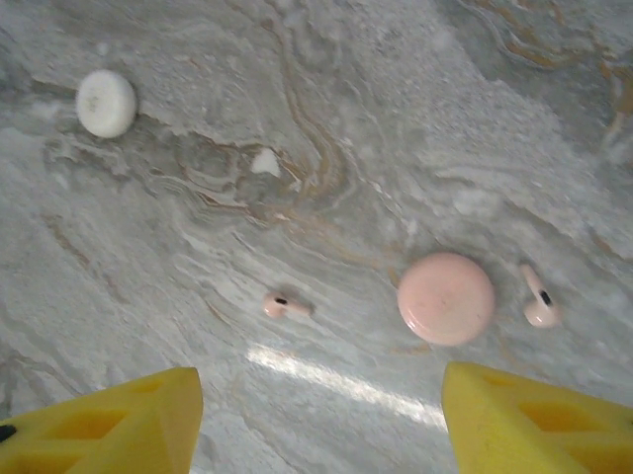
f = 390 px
I want the one farther from the camera, the spot at x=342, y=193 or the spot at x=428, y=284. Farther: the spot at x=342, y=193
What's the 3D distance the stemmed pink earbud @ x=539, y=301 to the spot at x=268, y=370? roughly 17.2 cm
Distance from the spot at x=174, y=377 to the pink charging case @ x=445, y=297? Estimated: 15.1 cm.
What depth does the camera see the pink charging case @ x=445, y=297 at? 19.9 cm from the camera.
Camera-to-stemmed pink earbud @ x=539, y=301 range? Approximately 19.1 cm.
